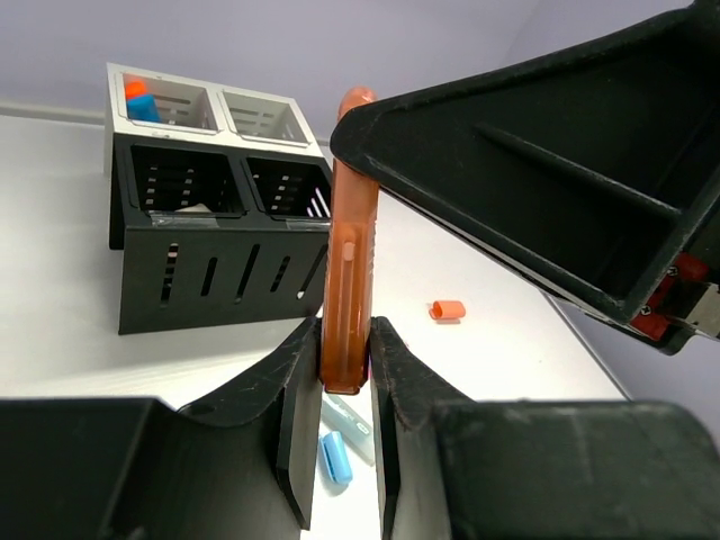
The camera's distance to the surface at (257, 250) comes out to 0.354 meters.
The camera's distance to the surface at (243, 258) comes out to 0.354 meters.
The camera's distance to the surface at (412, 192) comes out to 0.104 meters.
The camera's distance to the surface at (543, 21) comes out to 0.727 meters.
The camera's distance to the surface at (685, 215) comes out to 0.086 meters.
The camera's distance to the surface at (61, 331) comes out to 0.351 meters.
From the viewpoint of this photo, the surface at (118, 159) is 0.325 meters away.
